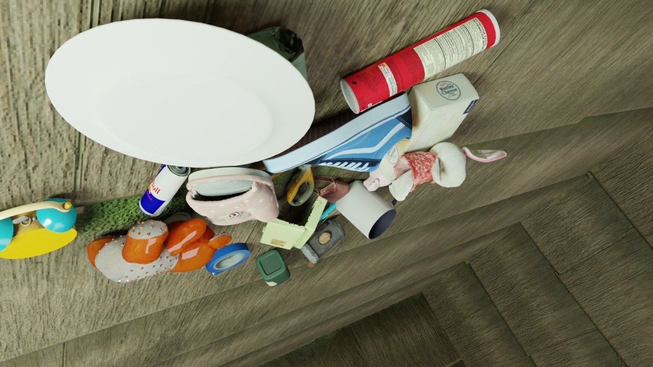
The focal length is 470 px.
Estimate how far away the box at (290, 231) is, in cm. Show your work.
Edge pixels: (260, 240), (326, 205)
Actual span across the view ≈ 14.2 cm
Span in the image = √((326 − 260)² + (240 − 205)²) = 75 px
Distance from the camera = focal length × actual span / span in the image = 470 × 14.2 / 75 = 89.0 cm
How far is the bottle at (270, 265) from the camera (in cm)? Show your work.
Edge pixels: (264, 252), (281, 283)
Actual span across the view ≈ 8.3 cm
Span in the image = √((281 − 264)² + (283 − 252)²) = 35 px
Distance from the camera = focal length × actual span / span in the image = 470 × 8.3 / 35 = 111.5 cm
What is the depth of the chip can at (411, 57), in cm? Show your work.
Edge pixels: (344, 98), (497, 22)
Actual span across the view ≈ 22.8 cm
Span in the image = √((497 − 344)² + (98 − 22)²) = 171 px
Distance from the camera = focal length × actual span / span in the image = 470 × 22.8 / 171 = 62.7 cm
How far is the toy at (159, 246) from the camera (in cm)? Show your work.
Edge pixels: (89, 260), (230, 235)
Actual span across the view ≈ 20.5 cm
Span in the image = √((230 − 89)² + (260 − 235)²) = 143 px
Distance from the camera = focal length × actual span / span in the image = 470 × 20.5 / 143 = 67.4 cm
